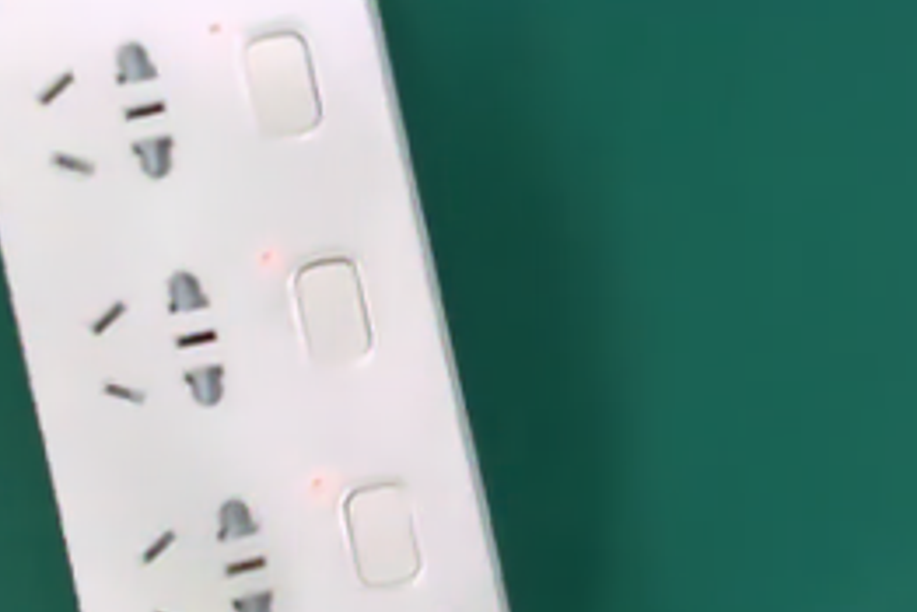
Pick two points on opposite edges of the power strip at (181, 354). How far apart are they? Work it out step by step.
Physical size ≈ 7.4 cm
Opposite edges: (33, 387), (436, 298)
Size in pixels = √((436 - 33)² + (387 - 298)²) = 413 px
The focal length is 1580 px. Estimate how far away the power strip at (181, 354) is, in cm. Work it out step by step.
Distance from the camera = focal length · physical size / size in pixels = 1580 · 7.4 / 413 = 28.3 cm
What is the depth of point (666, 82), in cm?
31.6
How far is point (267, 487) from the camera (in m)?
0.286
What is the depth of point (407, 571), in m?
0.287
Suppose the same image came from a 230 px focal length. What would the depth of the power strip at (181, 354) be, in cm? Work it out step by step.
Distance from the camera = focal length · physical size / size in pixels = 230 · 7.4 / 413 = 4.1 cm
